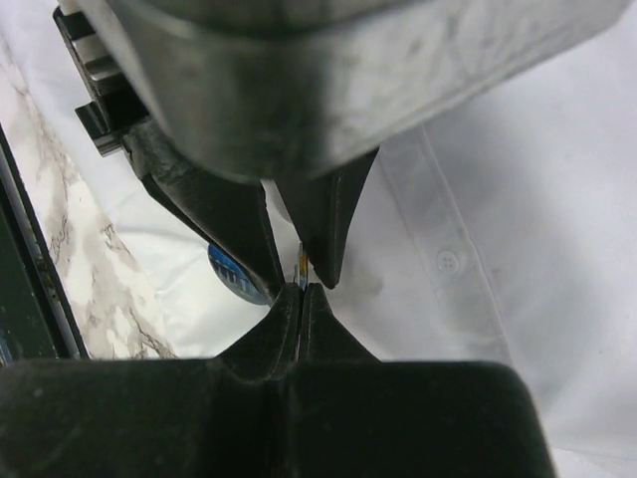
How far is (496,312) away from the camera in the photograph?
0.569 ft

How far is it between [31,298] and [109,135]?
274 mm

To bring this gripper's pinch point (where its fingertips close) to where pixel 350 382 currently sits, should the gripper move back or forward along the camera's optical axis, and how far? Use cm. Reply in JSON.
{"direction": "back", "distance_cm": 11.6}

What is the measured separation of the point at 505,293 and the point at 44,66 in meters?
0.285

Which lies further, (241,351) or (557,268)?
(557,268)

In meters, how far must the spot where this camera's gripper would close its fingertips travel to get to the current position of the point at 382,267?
0.057

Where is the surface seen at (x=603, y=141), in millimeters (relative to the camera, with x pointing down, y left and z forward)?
(-41, -116, 159)

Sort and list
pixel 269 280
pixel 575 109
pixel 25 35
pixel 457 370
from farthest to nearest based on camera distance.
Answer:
pixel 25 35 → pixel 575 109 → pixel 269 280 → pixel 457 370

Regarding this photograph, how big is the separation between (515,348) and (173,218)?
19.4 cm

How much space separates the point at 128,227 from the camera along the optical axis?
248 millimetres

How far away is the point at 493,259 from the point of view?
0.571ft

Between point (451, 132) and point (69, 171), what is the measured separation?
27.0 centimetres

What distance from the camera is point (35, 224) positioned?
31.3 cm

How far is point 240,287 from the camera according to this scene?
0.688ft

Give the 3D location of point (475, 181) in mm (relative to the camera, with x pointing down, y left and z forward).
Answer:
(-27, -69, 176)

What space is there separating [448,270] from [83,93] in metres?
0.233

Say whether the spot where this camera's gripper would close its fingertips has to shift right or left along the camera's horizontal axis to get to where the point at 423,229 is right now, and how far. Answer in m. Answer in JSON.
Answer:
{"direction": "right", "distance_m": 0.054}

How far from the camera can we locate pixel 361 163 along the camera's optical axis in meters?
0.125

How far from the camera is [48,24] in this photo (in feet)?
0.769

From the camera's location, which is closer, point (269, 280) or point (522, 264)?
point (269, 280)

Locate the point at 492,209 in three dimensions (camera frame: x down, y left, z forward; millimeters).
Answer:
(-14, -76, 174)

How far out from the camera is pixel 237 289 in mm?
214

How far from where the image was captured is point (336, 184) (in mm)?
123

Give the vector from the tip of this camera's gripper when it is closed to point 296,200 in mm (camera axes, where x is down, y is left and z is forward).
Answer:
(-35, 4, 3)

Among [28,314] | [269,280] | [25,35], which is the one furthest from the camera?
[28,314]
